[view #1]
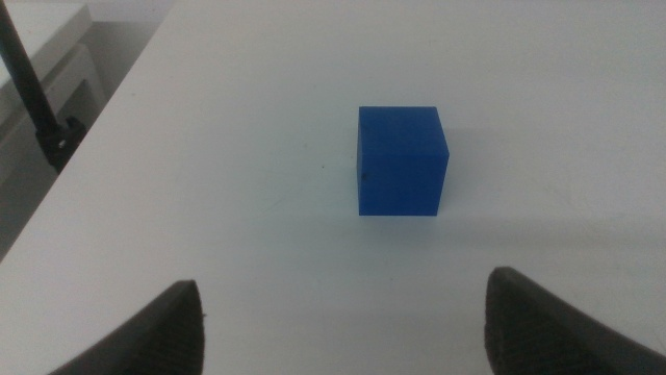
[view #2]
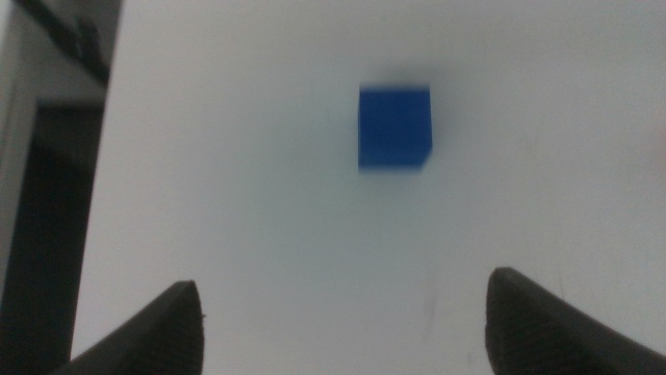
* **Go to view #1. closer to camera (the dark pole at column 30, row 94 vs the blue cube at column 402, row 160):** the blue cube
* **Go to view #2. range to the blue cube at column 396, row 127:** 30.4 centimetres
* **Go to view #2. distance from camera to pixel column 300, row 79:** 36.9 centimetres
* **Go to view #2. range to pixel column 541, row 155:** 34.8 centimetres
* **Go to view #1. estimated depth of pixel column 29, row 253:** 27.1 centimetres
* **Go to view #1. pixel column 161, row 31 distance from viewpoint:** 49.6 centimetres
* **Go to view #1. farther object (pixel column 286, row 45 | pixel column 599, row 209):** pixel column 286, row 45
